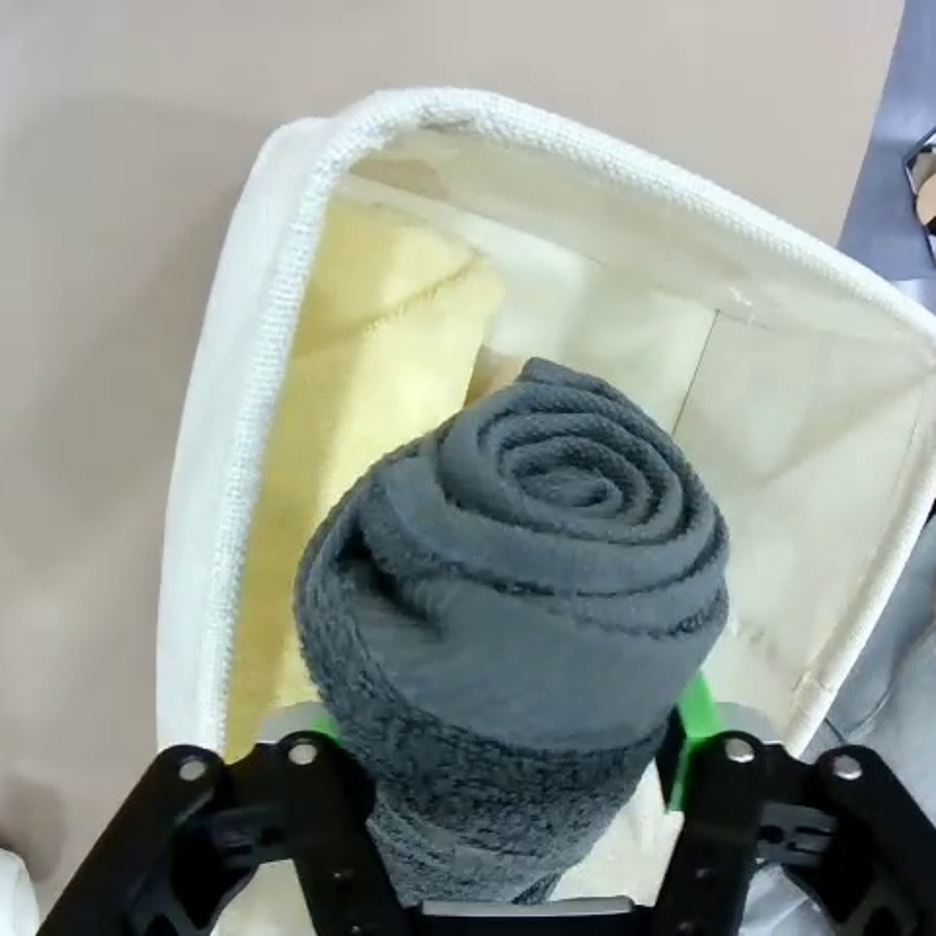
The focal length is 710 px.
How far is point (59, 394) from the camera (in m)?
0.218
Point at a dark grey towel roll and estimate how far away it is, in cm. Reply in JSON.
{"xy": [511, 593], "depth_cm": 10.0}
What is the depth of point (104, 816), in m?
0.288
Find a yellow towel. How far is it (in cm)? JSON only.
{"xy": [402, 301], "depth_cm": 18.5}
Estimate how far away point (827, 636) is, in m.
0.253
